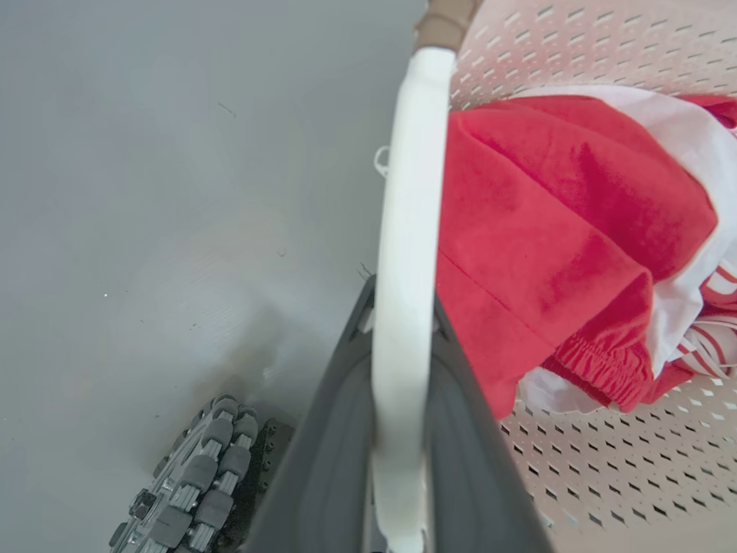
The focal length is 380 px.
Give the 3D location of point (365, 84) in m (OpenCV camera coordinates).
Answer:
(-0.002, -0.109, 0.207)

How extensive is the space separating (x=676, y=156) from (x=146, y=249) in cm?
26.5

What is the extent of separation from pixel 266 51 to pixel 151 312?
0.159 m

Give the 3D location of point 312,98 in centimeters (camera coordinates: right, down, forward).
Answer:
(-3.1, -9.9, 20.5)

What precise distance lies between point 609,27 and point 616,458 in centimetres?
20.0

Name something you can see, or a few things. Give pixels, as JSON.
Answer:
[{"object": "robot wheel", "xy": [195, 475]}]

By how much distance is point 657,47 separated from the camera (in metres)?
0.139

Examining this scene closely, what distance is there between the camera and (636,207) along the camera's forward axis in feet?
0.483

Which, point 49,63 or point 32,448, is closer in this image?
point 49,63

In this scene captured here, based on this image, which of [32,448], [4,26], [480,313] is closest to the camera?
[480,313]

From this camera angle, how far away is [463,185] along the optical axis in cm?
14.2

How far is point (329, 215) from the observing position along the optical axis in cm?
22.0

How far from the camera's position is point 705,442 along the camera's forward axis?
0.190 m

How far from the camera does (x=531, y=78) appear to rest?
6.01 inches

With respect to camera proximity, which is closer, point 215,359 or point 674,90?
point 674,90

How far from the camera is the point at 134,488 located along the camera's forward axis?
0.789 ft

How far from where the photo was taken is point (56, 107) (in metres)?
0.188

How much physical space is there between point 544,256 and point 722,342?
164 mm
